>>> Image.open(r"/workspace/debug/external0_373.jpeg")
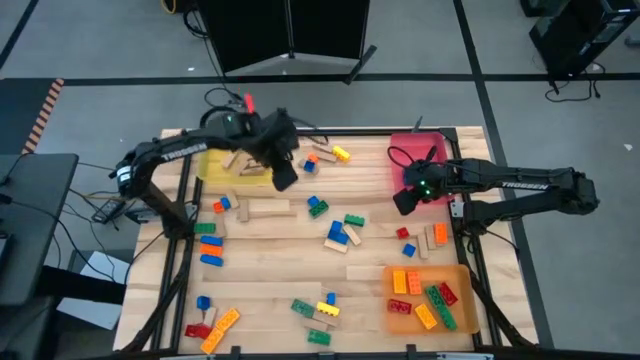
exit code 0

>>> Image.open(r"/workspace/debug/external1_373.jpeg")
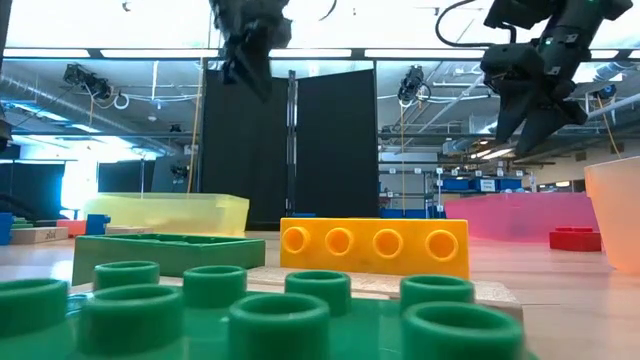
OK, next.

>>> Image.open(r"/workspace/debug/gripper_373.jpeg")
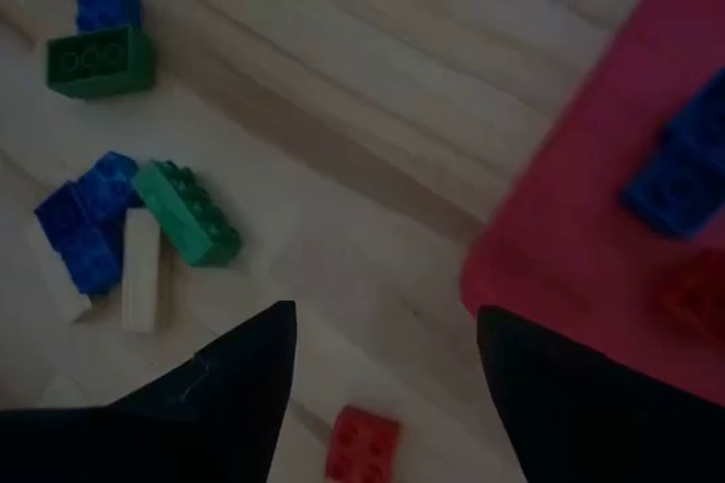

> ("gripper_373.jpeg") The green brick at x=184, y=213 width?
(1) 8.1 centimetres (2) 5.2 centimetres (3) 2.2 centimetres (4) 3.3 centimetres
(4)
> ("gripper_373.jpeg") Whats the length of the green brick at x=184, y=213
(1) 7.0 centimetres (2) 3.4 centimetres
(1)
